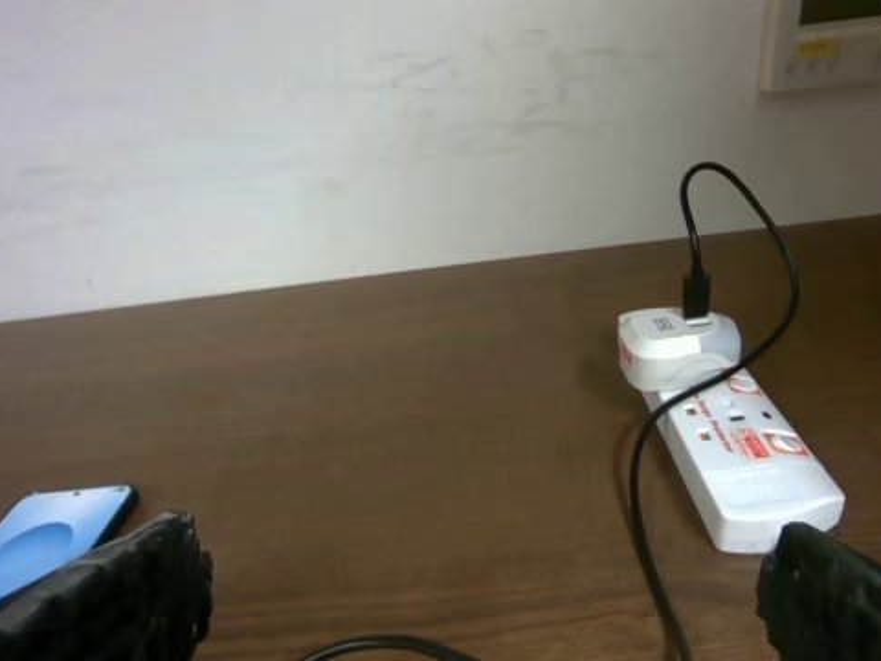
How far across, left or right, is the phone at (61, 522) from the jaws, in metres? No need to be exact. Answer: 0.25 metres left
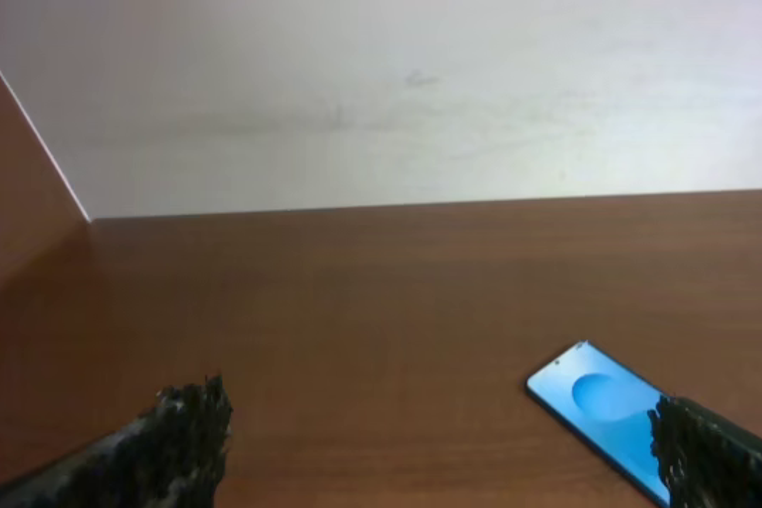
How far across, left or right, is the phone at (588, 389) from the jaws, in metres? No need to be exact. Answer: 0.11 metres right
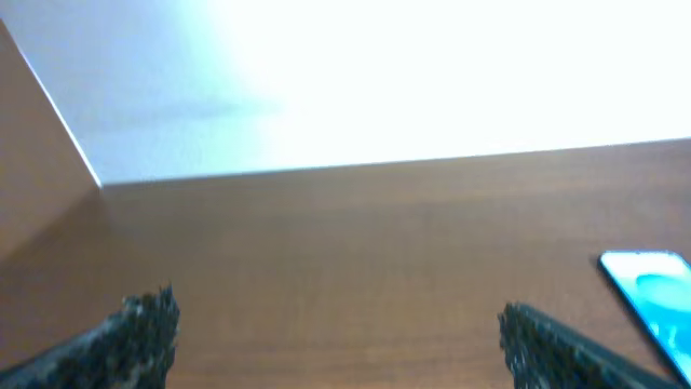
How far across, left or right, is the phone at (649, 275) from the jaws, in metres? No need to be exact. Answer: 0.30 metres right
